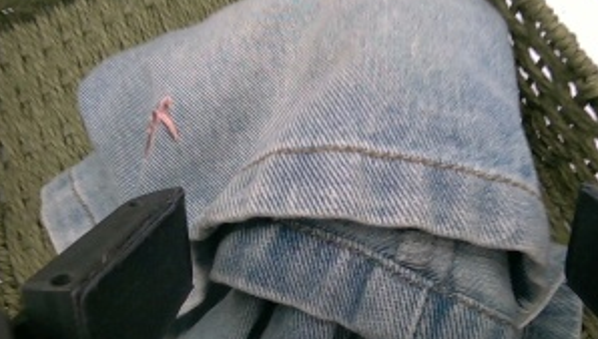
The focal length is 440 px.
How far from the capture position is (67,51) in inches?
10.96

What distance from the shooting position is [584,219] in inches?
3.35

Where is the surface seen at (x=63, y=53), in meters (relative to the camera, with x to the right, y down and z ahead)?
(-0.143, -0.071, 0.279)

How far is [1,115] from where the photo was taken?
0.27m

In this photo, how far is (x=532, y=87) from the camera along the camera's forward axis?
0.20 meters

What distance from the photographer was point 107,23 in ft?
0.92

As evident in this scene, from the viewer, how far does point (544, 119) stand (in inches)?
7.69

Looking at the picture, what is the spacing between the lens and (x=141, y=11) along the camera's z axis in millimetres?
277

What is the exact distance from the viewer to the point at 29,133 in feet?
0.87

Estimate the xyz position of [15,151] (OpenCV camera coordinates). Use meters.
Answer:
(-0.163, -0.010, 0.264)

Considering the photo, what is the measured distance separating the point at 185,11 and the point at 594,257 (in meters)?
0.26

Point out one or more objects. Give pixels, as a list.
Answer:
- jeans [340, 201]

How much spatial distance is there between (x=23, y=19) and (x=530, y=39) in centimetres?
29.8
